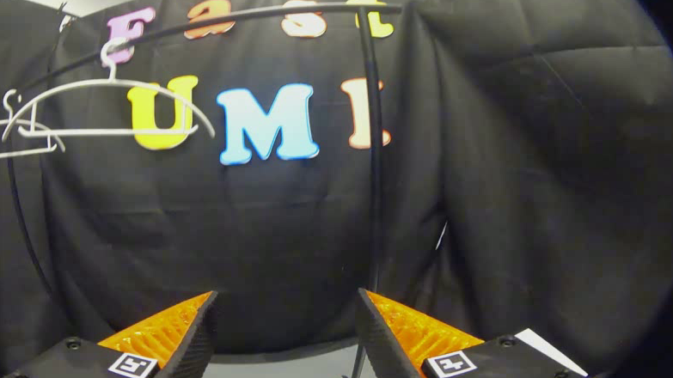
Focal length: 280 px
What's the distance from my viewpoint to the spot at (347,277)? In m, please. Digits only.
1.17

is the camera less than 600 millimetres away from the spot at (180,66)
No

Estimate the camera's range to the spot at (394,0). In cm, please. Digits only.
106

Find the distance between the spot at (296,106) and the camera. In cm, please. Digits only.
97

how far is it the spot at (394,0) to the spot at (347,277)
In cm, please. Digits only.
153

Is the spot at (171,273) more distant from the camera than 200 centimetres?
No

